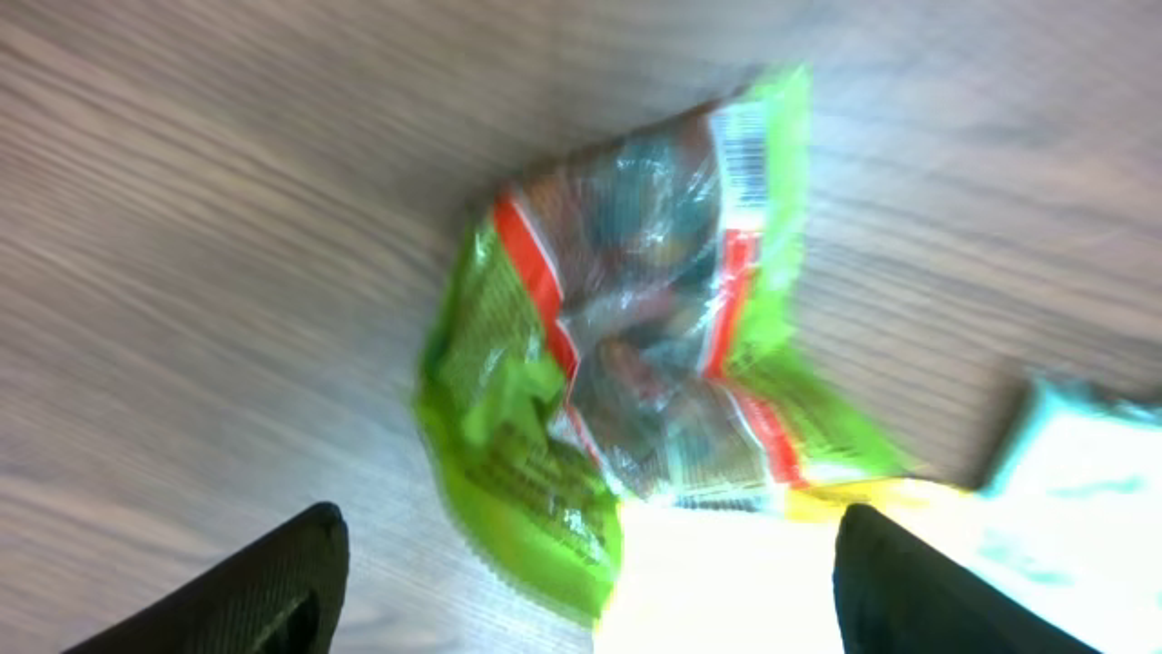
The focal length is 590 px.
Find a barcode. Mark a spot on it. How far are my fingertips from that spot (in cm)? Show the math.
Where the fingertips would meet: pixel (578, 537), depth ≈ 9.5 cm
Barcode: pixel (739, 118), depth ≈ 17.4 cm
Ahead = object depth - fingertip depth = 17.4 - 9.5 = 7.9 cm
Right of the fingertips ≈ 4.7 cm
Down from the fingertips ≈ -9.6 cm
Straight-line distance = sqrt(ahead^2 + right^2 + down^2) = sqrt(7.9^2 + 4.7^2 + (-9.6)^2) = 13.3 cm
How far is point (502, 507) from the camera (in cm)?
16.9
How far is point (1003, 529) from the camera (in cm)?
22.3
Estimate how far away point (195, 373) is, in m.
0.222
